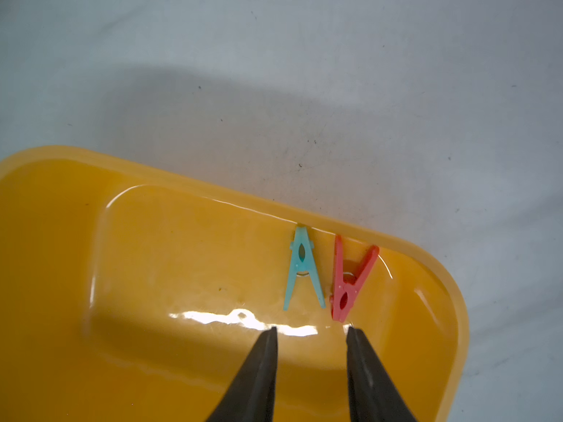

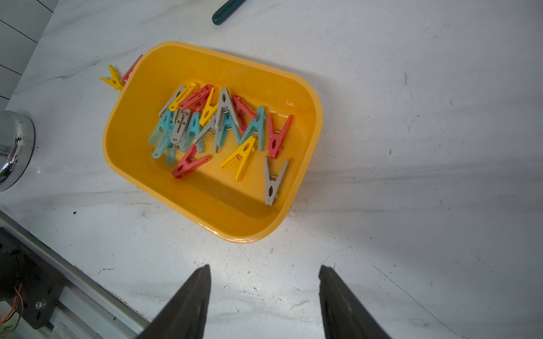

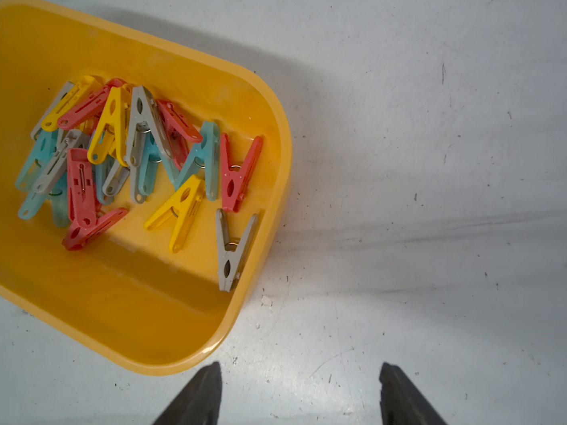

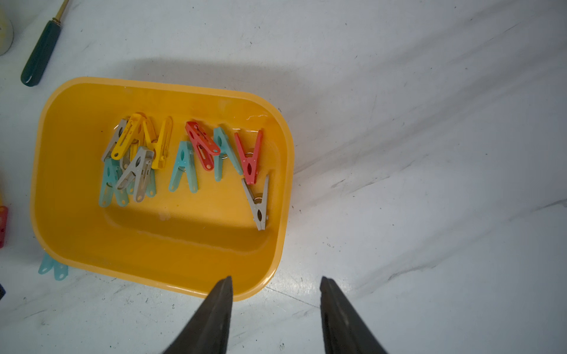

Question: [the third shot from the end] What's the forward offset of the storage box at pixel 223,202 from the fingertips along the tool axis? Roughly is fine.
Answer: 142 mm

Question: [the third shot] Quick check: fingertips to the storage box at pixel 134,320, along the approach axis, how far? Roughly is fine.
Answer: 70 mm

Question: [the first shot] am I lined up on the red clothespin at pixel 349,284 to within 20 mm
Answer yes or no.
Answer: No

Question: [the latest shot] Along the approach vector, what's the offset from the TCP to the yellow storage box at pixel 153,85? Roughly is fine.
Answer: 127 mm

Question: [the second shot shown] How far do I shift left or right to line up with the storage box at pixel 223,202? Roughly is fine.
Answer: Left by 57 mm

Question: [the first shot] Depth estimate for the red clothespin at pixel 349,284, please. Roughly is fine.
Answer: 166 mm

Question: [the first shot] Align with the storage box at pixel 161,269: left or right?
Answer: Left

